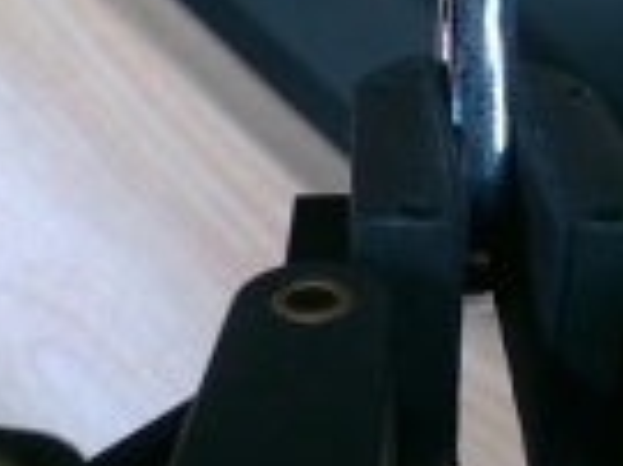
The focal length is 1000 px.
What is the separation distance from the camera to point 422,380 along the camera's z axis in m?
0.082

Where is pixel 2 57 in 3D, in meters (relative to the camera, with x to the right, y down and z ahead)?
(-0.083, -0.048, 0.274)

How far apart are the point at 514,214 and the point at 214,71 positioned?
0.185 m

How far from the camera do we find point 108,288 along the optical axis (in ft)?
0.884

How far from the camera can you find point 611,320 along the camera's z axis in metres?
0.078

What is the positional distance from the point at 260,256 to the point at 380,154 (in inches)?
7.00

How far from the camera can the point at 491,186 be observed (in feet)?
0.305

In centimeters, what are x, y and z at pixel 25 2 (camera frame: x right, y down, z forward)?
(-7.7, -6.3, 27.3)

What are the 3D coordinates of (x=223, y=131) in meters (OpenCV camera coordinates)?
(-0.023, -0.027, 0.266)

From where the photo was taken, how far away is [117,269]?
0.883 feet

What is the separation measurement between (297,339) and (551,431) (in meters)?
0.025

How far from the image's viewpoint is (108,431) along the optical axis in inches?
10.58

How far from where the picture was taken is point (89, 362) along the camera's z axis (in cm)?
27.0

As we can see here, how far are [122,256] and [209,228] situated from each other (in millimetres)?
24

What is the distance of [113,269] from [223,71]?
0.059 meters

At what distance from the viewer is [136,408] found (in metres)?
0.268

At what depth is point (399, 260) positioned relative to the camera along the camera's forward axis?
79mm
